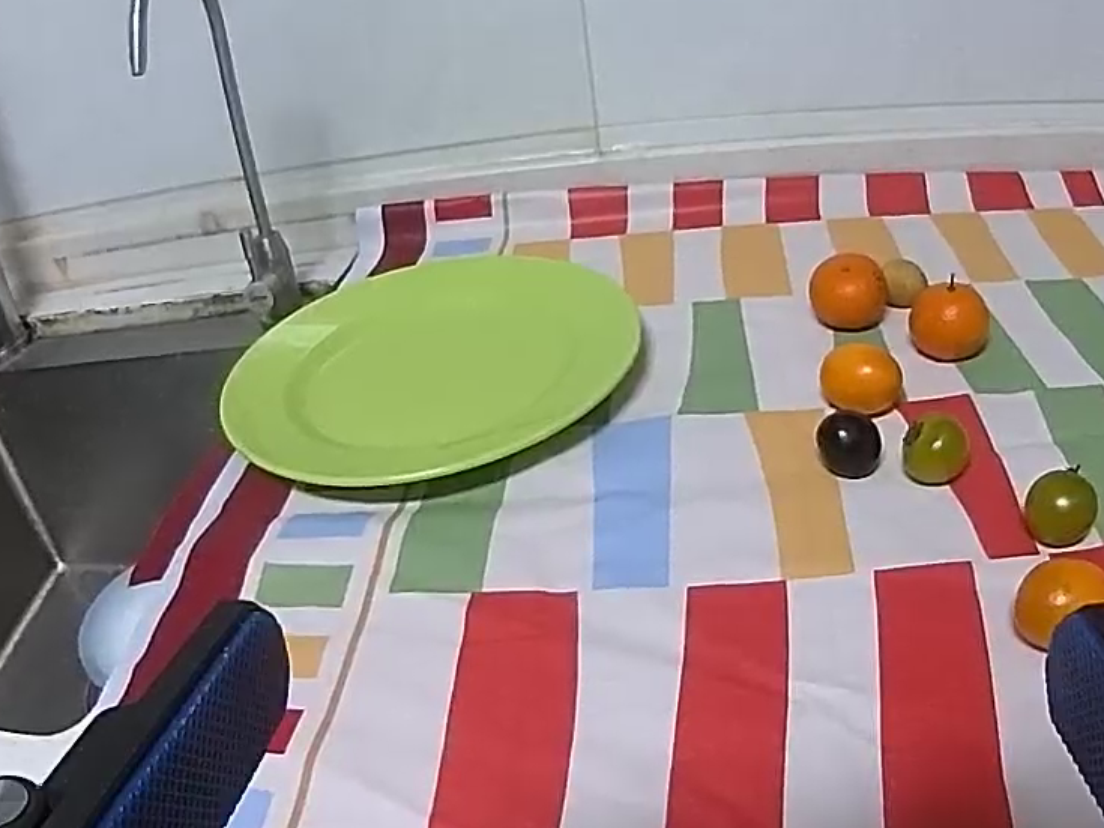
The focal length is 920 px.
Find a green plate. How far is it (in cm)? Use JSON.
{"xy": [439, 365], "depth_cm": 47.1}
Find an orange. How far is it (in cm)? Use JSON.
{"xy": [1056, 589], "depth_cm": 27.2}
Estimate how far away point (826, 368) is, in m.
0.409
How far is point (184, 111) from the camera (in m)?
0.617
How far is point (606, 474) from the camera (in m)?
0.389
